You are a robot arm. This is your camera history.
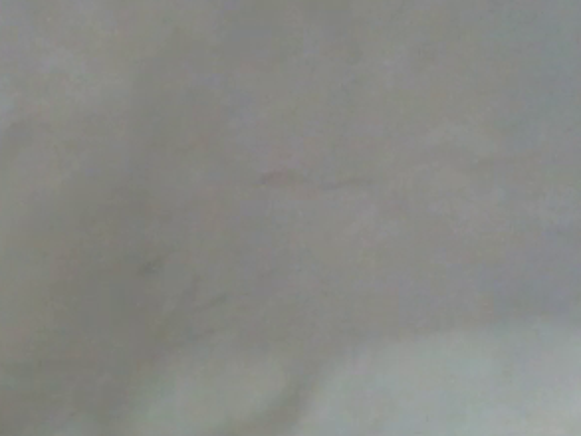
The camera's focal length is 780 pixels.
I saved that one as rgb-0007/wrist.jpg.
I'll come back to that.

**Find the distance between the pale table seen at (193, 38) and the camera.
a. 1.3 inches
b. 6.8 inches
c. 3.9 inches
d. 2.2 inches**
b

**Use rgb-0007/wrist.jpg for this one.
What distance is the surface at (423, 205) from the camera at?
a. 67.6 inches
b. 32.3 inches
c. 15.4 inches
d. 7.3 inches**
d

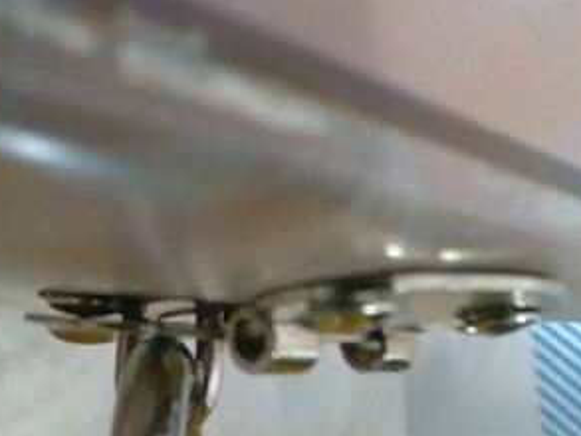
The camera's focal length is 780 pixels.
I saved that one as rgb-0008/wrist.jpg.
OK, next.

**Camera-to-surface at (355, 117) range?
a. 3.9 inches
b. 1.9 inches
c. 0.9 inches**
b

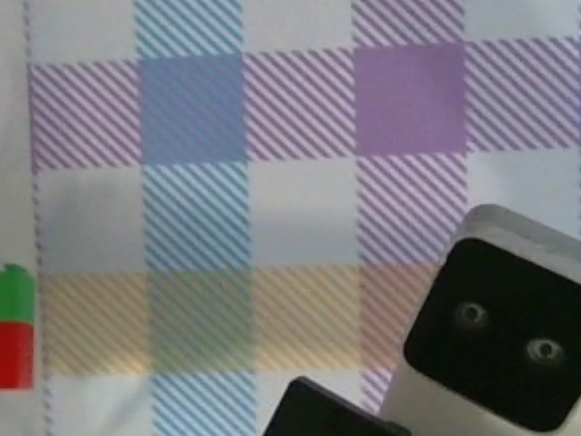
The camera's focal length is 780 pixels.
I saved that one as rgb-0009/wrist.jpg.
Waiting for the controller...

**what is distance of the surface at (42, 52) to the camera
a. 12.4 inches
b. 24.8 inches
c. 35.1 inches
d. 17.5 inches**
b

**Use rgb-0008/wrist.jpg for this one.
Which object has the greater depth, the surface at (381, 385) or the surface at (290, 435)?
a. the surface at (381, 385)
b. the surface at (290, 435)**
a

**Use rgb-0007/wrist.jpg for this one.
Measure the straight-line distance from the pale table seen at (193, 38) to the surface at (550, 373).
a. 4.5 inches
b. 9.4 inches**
a

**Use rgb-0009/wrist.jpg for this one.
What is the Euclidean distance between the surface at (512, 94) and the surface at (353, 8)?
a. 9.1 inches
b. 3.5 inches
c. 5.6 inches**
c

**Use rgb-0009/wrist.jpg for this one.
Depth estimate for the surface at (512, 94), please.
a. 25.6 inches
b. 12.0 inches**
a

